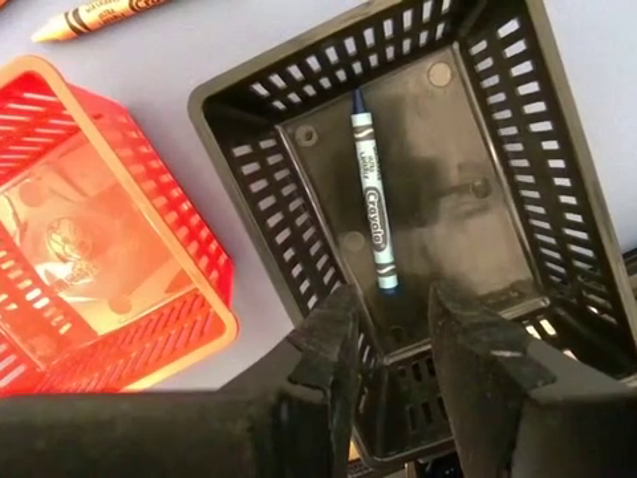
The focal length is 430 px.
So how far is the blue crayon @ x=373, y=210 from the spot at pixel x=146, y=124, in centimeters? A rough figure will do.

11 cm

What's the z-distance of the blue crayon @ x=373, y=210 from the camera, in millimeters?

185 mm

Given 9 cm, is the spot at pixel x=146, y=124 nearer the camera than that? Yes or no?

no

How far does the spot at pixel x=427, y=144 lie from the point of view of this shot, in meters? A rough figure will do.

0.18 m

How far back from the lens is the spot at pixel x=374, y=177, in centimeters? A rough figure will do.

18 cm

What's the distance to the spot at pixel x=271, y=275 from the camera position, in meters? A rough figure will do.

0.15 m

